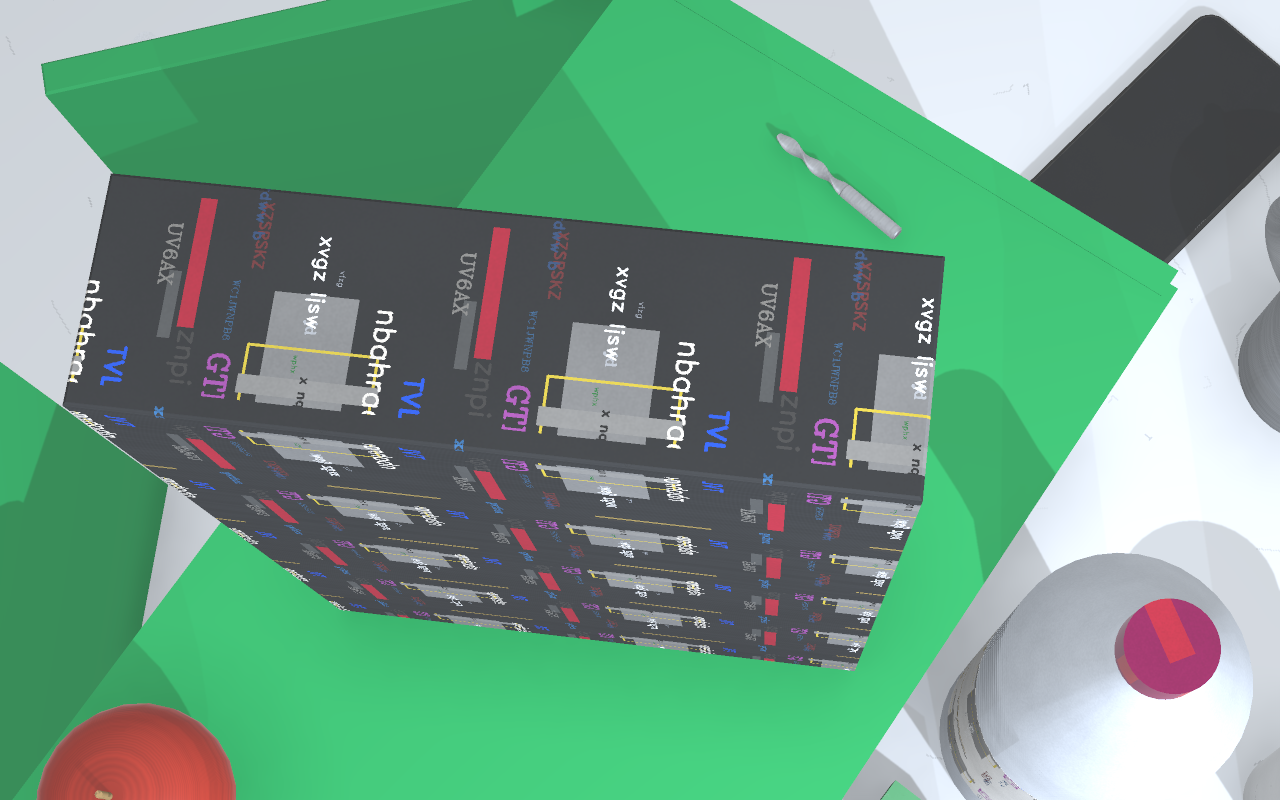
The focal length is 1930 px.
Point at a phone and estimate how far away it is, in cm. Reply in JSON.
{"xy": [1175, 140], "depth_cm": 96.5}
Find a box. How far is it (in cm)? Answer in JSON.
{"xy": [523, 410], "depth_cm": 41.2}
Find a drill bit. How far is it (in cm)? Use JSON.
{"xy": [842, 188], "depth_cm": 72.7}
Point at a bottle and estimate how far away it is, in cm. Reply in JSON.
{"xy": [1101, 689], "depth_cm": 63.2}
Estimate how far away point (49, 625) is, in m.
0.820
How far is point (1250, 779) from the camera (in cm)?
87.9
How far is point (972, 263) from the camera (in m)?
0.720
